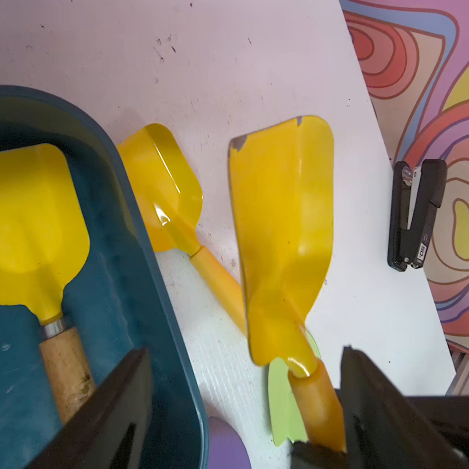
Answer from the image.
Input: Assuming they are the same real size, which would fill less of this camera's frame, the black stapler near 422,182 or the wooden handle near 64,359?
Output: The black stapler
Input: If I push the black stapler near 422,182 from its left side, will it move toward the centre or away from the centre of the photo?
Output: Away from the centre
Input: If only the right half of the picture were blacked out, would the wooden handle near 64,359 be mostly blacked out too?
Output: No
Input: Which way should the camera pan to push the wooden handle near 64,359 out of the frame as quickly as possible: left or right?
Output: Right
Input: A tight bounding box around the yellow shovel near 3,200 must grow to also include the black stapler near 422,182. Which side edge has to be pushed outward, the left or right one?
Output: Right
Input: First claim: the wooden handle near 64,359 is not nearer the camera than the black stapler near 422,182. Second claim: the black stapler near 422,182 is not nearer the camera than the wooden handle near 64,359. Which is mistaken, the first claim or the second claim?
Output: The first claim
